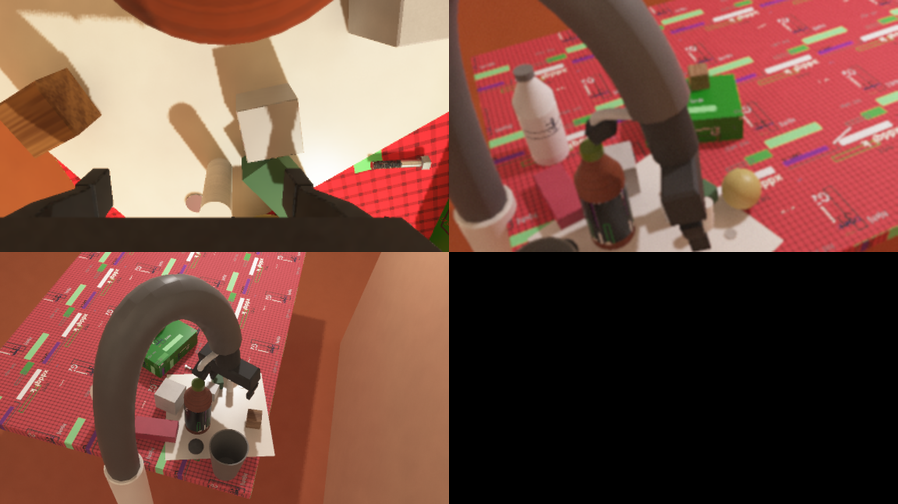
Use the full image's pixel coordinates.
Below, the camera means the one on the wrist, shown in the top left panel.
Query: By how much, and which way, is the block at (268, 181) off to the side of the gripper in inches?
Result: Right: 1.8 inches.
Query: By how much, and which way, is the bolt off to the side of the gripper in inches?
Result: Right: 5.5 inches.
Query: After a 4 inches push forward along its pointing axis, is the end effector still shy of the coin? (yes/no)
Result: No.
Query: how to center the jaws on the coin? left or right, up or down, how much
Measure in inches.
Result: Left: 0.2 inches, then down: 1.4 inches.
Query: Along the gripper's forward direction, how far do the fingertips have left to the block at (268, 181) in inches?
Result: Roughly 0.4 inches.
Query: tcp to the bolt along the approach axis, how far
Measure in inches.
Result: Roughly 1.0 inches.
